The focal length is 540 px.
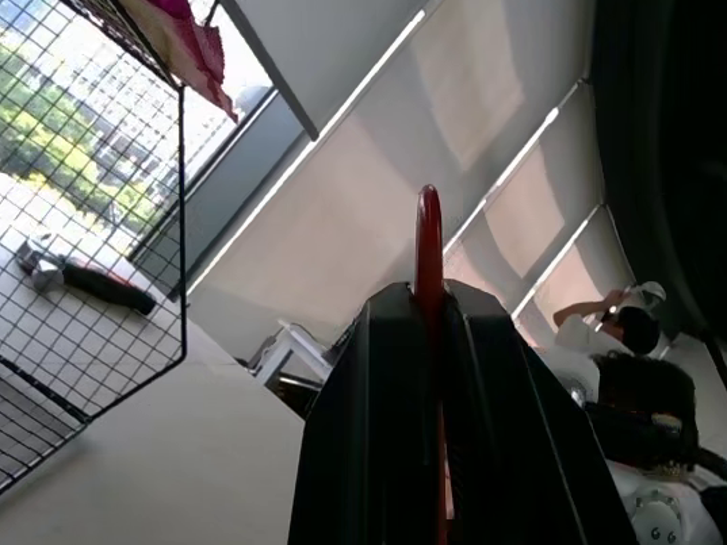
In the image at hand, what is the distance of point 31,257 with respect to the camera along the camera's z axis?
49.9 cm

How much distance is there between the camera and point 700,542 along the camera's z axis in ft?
0.76

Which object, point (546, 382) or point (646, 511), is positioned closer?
point (546, 382)

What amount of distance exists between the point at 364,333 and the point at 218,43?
190 mm

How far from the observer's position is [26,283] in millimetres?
465

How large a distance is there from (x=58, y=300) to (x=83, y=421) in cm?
19.0

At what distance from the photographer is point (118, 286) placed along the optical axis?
1.888 feet

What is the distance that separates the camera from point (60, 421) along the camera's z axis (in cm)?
31.8

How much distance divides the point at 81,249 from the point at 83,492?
41.4 centimetres

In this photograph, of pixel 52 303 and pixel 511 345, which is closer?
pixel 511 345

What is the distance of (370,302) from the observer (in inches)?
3.22

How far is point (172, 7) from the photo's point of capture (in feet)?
0.66

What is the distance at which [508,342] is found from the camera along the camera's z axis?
7.1 cm

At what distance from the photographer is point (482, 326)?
7.3 cm

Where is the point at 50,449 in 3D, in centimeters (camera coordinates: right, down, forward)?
(-16.6, 9.5, 28.9)

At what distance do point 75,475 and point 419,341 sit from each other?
0.29 m

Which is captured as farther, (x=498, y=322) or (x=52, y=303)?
(x=52, y=303)

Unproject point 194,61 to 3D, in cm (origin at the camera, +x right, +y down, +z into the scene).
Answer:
(-7.8, -9.8, 24.7)

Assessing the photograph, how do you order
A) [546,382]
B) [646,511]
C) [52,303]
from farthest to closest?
1. [52,303]
2. [646,511]
3. [546,382]

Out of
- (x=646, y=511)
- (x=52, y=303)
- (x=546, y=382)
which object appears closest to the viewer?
(x=546, y=382)

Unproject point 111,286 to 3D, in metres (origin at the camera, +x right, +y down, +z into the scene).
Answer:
(-0.264, 0.014, 0.569)

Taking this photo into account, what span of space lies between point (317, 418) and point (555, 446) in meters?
0.03

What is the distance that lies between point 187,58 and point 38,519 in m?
0.22
